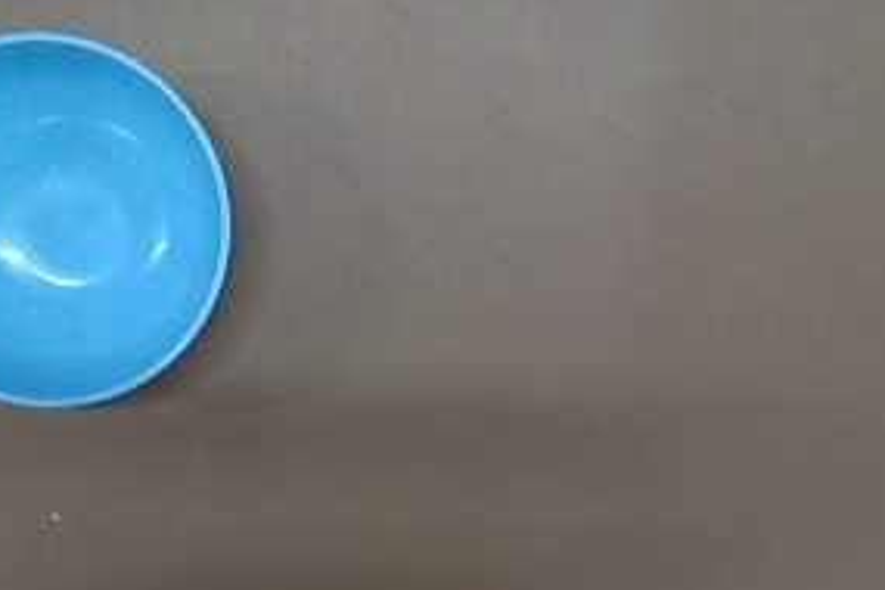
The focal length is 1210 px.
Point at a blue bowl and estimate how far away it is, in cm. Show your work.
Location: (38, 194)
Edge pixels: (43, 35), (43, 405)
Span in pixels = 405 - 35 = 370 px
Actual span ≈ 13.6 cm
Depth = focal length × actual span / span in pixels = 1210 × 13.6 / 370 = 44.5 cm
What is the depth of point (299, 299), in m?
0.49
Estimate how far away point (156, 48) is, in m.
0.48
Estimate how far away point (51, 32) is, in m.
0.47
